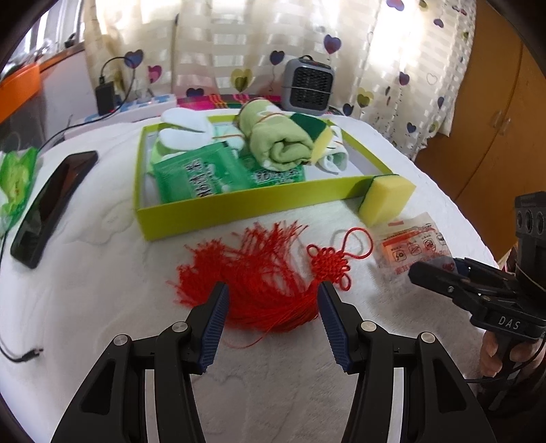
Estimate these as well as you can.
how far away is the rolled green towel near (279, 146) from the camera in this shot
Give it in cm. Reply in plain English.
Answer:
From where the picture was taken, the rolled green towel near (279, 146) is about 17.5 cm away.
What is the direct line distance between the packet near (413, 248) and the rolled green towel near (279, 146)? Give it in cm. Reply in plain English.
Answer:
The 3D distance between the packet near (413, 248) and the rolled green towel near (279, 146) comes to 15.5 cm.
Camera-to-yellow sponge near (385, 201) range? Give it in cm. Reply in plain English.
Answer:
The scene depth at the yellow sponge near (385, 201) is 17.8 cm.
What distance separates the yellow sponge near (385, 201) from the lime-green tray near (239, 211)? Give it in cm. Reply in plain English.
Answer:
Between the yellow sponge near (385, 201) and the lime-green tray near (239, 211), the distance is 13.5 cm.
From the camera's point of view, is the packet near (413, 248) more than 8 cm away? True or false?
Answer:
True.
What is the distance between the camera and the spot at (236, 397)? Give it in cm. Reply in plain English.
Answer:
In this image, the depth of the spot at (236, 397) is roughly 9.2 cm.
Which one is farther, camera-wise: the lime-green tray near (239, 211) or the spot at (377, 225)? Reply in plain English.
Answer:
Of the lime-green tray near (239, 211) and the spot at (377, 225), the one with the larger depth is the spot at (377, 225).
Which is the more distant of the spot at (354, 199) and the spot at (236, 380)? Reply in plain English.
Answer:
Of the spot at (354, 199) and the spot at (236, 380), the more remote from the camera is the spot at (354, 199).
